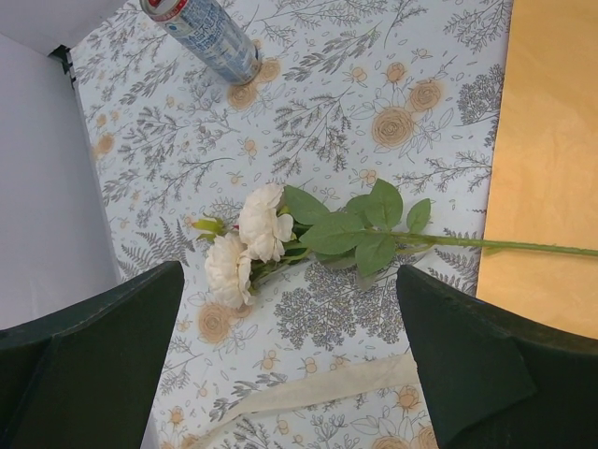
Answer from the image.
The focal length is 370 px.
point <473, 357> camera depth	8.7 cm
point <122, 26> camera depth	52.6 cm
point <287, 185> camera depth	39.1 cm
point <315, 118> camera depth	38.7 cm
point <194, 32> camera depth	33.2 cm
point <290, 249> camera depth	36.4 cm
